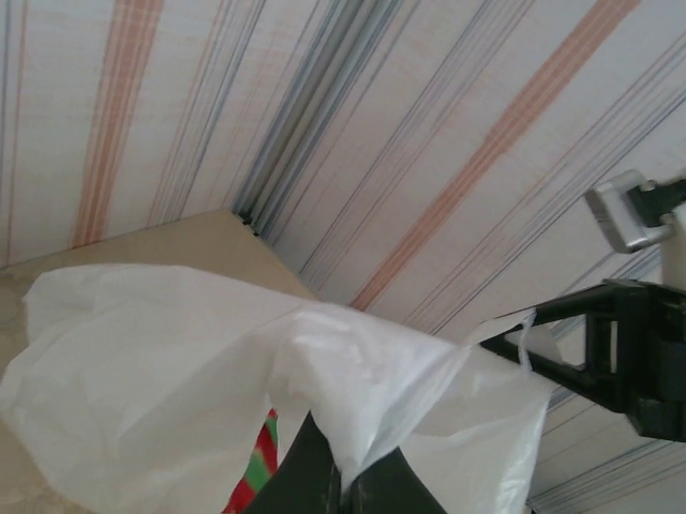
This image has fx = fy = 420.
Range to point (422,26)? Use centimeters.
Answer: 53.7
Pick the farther one: point (197,205) or point (21,243).
Answer: point (197,205)
depth from camera for point (39,86)
Use centimeters.
Answer: 34.1
Does point (468,271) sit beyond the 20 cm mark from the camera? (Y/N)
Answer: Y
Estimate the distance from the camera to point (31,65). Use centimeters.
Answer: 32.6
